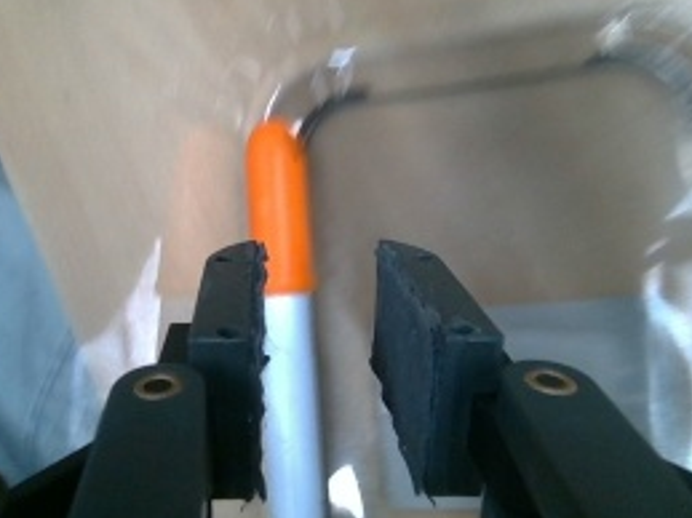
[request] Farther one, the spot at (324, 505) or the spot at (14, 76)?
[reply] The more distant is the spot at (14, 76).
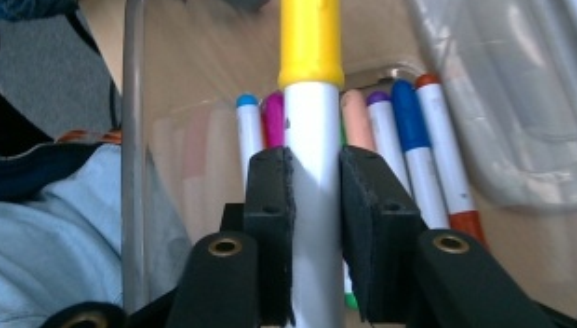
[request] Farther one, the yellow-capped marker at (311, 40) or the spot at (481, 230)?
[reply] The more distant is the spot at (481, 230).
